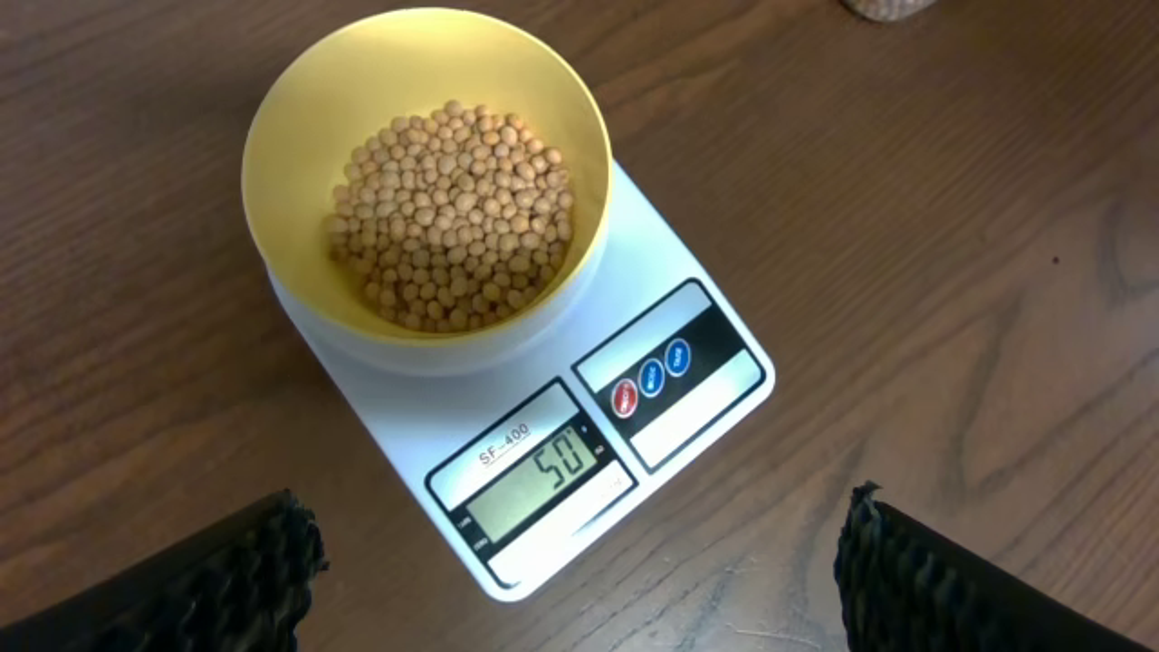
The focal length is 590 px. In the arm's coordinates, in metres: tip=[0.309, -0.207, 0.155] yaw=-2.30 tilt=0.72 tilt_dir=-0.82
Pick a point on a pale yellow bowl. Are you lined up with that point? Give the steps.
Pale yellow bowl: at (408, 60)
Where the gripper would land, going straight down: (552, 505)
Offset right in the image ≈ -0.058 m
Offset up in the image ≈ 0.156 m
Image right, in the arm's axes = (cos(yaw), sin(yaw)) = (cos(-2.30), sin(-2.30)) = (-0.666, -0.746)
Image up, in the arm's axes = (-sin(yaw), cos(yaw)) = (0.746, -0.666)
Move = offset right · image right + offset up · image up = -0.058 · (-0.666, -0.746) + 0.156 · (0.746, -0.666) = (0.155, -0.061) m
Target = tip + move = (0.309, -0.207) + (0.155, -0.061) = (0.464, -0.268) m
Length of the move = √(0.155² + (-0.061)²) = 0.167 m
Lined up (within 0.02 m)? 0.167 ≥ 0.02, so no
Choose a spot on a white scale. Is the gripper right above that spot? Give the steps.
White scale: at (533, 444)
Where the gripper would land, going straight down: (552, 505)
Offset right in the image ≈ -0.009 m
Offset up in the image ≈ 0.023 m
Image right, in the arm's axes = (cos(yaw), sin(yaw)) = (cos(-2.30), sin(-2.30)) = (-0.666, -0.746)
Image up, in the arm's axes = (-sin(yaw), cos(yaw)) = (0.746, -0.666)
Move = offset right · image right + offset up · image up = -0.009 · (-0.666, -0.746) + 0.023 · (0.746, -0.666) = (0.023, -0.009) m
Target = tip + move = (0.309, -0.207) + (0.023, -0.009) = (0.332, -0.216) m
Length of the move = √(0.023² + (-0.009)²) = 0.025 m
Lined up (within 0.02 m)? 0.025 ≥ 0.02, so no
